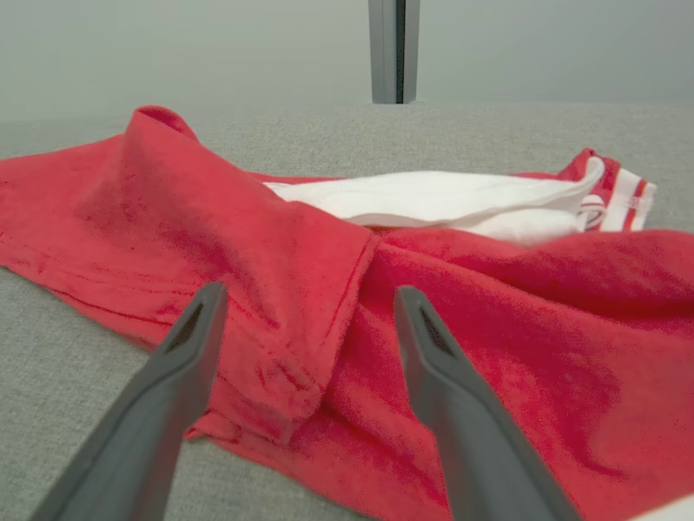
<question>200 millimetres: is the red cloth at (500,312) farther than that from the camera? Write 1 for yes and 0 for no.</question>
<answer>0</answer>
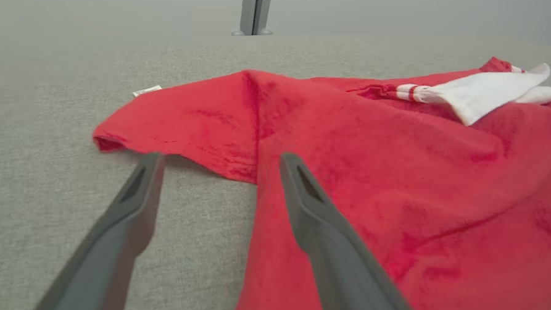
<question>100 millimetres: is point (347,141) farther than that from the camera? Write 1 for yes and 0 for no.</question>
<answer>1</answer>
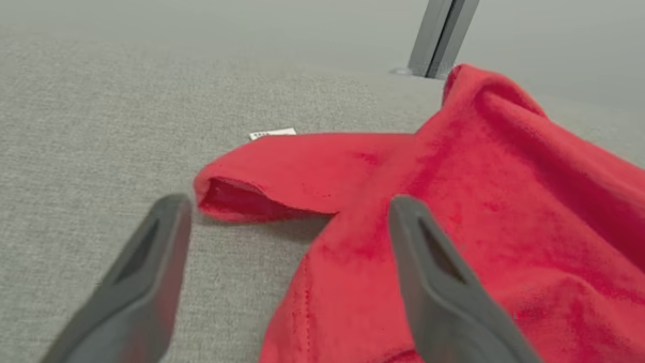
<question>100 millimetres: is the red garment at (586,256) farther than that from the camera? Write 1 for yes and 0 for no.</question>
<answer>1</answer>
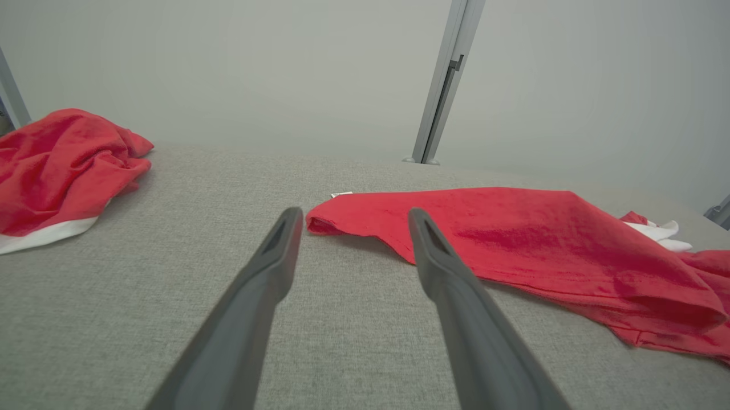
<question>200 millimetres: is the garment at (512,238) farther than that from the camera? Write 1 for yes and 0 for no.</question>
<answer>1</answer>
